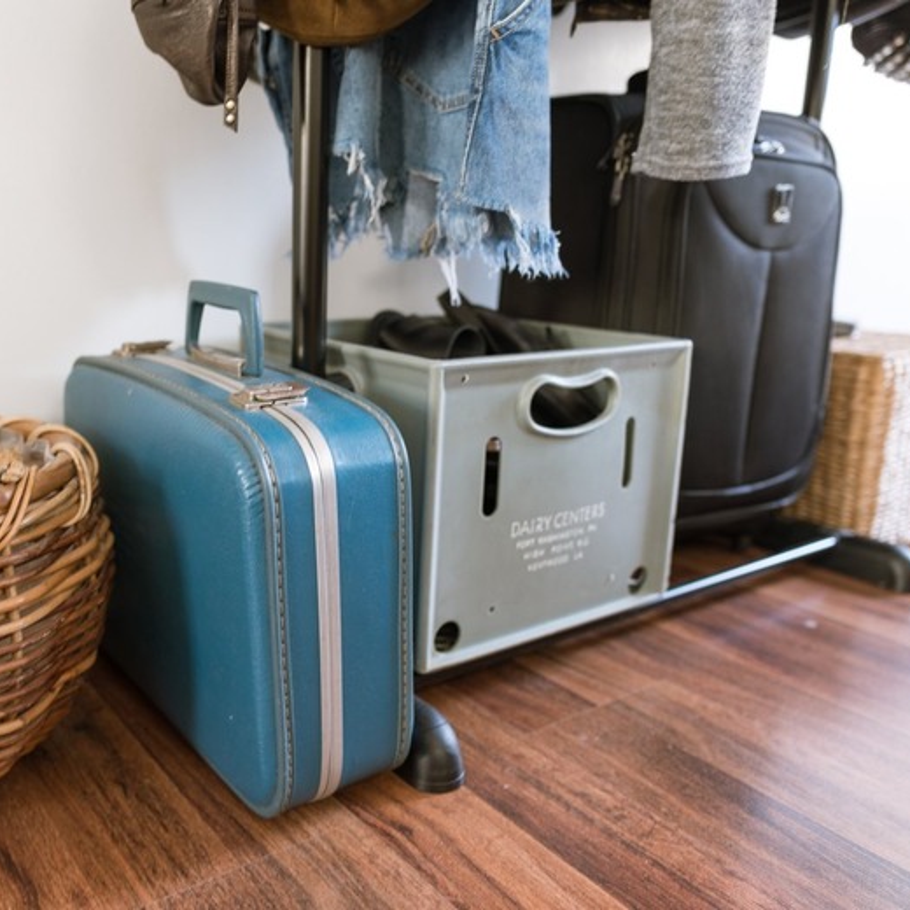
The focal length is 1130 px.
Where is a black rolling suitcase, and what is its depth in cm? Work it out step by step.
Pixel: (706, 291)
Edge pixels: (618, 95), (797, 494)
Size in pixels = sqrt((797 - 618)^2 + (494 - 95)^2) = 437 px
Actual size ≈ 48.8 cm
Distance = focal length * actual size / size in pixels = 1130 * 48.8 / 437 = 126.2 cm
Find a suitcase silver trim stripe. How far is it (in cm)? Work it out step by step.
Pixel: (324, 560)
Edge pixels: (240, 382), (338, 788)
Size in pixels = sqrt((338 - 240)^2 + (788 - 382)^2) = 418 px
Actual size ≈ 32.3 cm
Distance = focal length * actual size / size in pixels = 1130 * 32.3 / 418 = 87.3 cm
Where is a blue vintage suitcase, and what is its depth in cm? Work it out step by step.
Pixel: (254, 555)
Edge pixels: (191, 287), (333, 791)
Size in pixels = sqrt((333 - 191)^2 + (791 - 287)^2) = 524 px
Actual size ≈ 41.6 cm
Distance = focal length * actual size / size in pixels = 1130 * 41.6 / 524 = 89.7 cm
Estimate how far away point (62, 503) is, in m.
0.88
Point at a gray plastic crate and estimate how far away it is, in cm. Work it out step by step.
Pixel: (527, 482)
Edge pixels: (338, 321), (657, 597)
Size in pixels = sqrt((657 - 338)^2 + (597 - 321)^2) = 422 px
Actual size ≈ 40.2 cm
Distance = focal length * actual size / size in pixels = 1130 * 40.2 / 422 = 107.6 cm
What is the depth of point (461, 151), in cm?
100.5
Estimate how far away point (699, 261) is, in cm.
120.7
